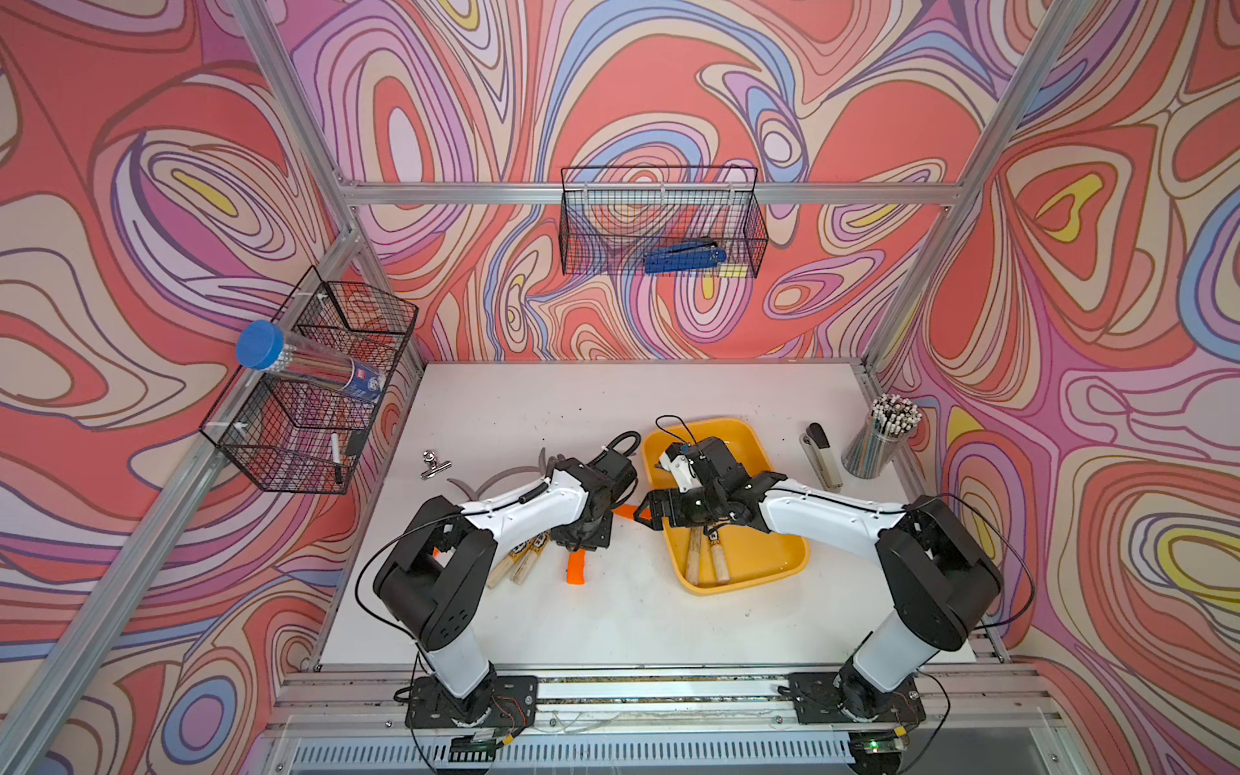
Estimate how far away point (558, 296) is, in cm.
112.3
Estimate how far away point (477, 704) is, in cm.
65.2
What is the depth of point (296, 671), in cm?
80.3
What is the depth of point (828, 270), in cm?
107.4
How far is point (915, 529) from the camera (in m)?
0.514
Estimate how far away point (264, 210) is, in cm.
73.7
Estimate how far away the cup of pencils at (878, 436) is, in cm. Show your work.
True size ~ 20.2 cm
Opposite edges: (849, 474), (907, 398)
Size in the image = sqrt((907 - 849)**2 + (474 - 398)**2) = 96 px
Focal length ~ 470 px
Distance from the camera = focal length * true size / size in the image = 470 * 20.2 / 96 = 98.9 cm
